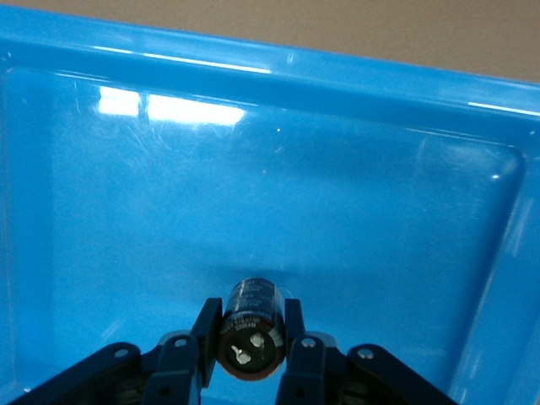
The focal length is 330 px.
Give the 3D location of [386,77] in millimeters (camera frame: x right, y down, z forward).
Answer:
(47, -53, 135)

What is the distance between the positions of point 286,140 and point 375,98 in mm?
50

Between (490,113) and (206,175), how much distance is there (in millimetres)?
138

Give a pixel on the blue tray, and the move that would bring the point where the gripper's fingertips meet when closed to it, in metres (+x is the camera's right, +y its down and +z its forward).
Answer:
[353,79], offset (0.044, -0.115, -0.028)

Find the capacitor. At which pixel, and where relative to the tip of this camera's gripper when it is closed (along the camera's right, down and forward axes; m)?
[250, 325], offset (0.001, -0.015, -0.034)

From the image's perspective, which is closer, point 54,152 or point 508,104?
point 508,104

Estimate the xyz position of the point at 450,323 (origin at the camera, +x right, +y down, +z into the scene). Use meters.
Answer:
(0.104, 0.069, 0.190)

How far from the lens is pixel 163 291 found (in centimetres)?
19.9

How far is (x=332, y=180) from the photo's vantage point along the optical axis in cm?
17.6

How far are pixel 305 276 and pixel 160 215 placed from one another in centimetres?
9.0

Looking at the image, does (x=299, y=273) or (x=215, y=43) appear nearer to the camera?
(x=215, y=43)

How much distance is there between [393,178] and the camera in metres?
0.173

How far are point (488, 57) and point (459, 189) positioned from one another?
0.065 m

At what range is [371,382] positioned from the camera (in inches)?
3.89

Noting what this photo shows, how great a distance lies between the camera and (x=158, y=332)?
0.206 m

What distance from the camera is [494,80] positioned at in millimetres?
134

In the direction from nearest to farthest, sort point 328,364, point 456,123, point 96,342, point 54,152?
point 328,364, point 456,123, point 54,152, point 96,342

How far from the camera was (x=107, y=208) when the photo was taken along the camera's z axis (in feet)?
0.621

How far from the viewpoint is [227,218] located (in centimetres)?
18.5
